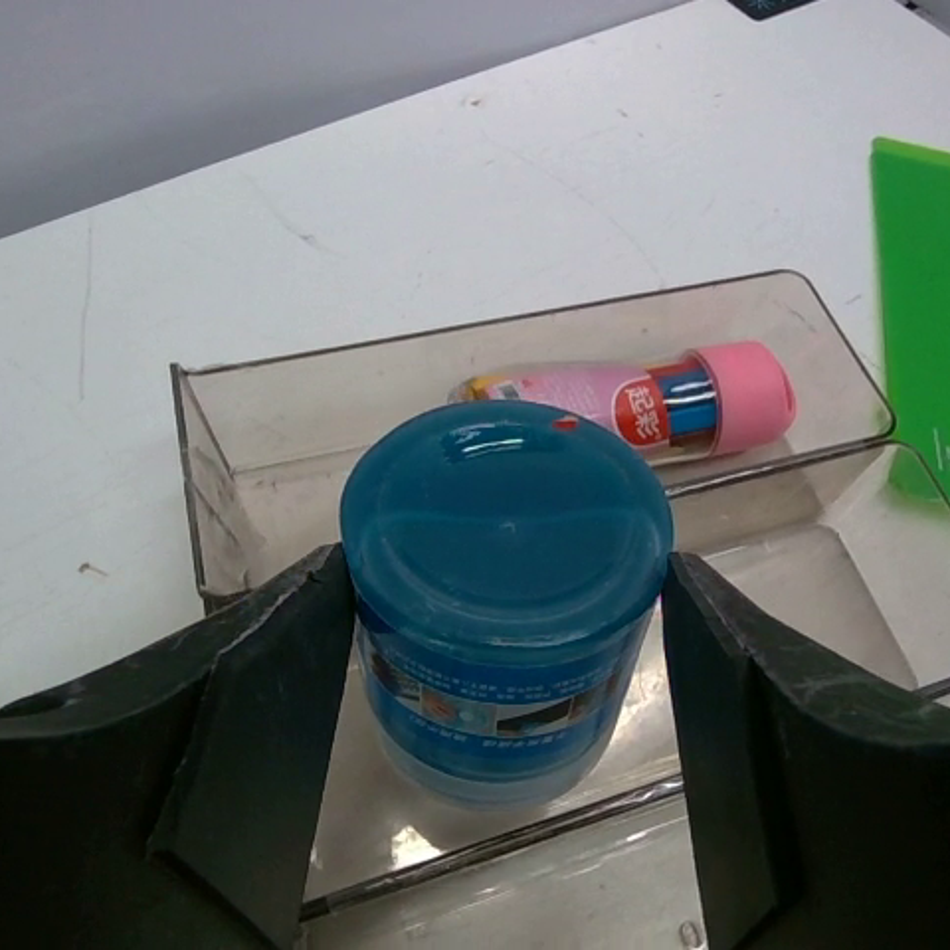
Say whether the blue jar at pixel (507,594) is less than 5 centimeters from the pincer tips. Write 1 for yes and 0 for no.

1

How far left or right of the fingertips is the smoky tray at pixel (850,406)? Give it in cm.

Estimate: 11.7 centimeters right.

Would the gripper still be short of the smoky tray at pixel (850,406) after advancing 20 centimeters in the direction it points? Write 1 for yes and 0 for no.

0

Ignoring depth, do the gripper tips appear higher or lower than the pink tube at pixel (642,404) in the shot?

The gripper tips are lower in the shot.

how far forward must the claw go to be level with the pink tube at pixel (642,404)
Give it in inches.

4.5 inches more.

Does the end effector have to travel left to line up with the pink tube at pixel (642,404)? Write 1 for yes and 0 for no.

0

